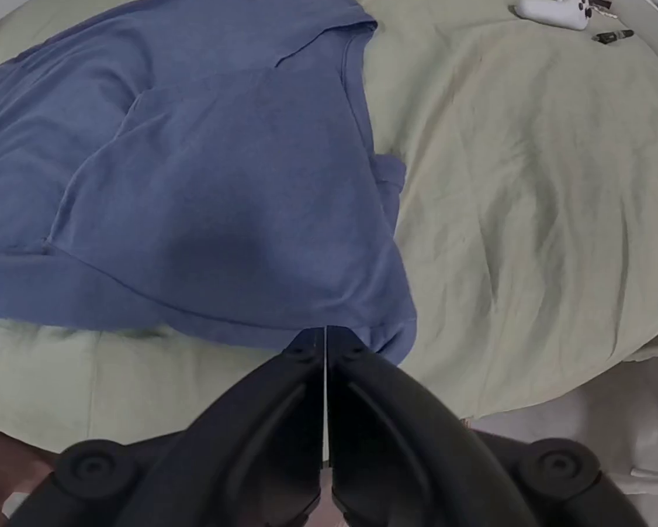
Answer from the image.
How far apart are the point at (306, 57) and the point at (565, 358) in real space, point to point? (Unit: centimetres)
~28.8 cm

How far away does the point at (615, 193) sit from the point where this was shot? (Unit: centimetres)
~18.7 cm

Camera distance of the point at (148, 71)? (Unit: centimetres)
~24.0 cm

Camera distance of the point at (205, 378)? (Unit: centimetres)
~16.4 cm

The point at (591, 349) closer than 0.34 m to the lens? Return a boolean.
True

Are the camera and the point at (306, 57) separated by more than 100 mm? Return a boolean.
True

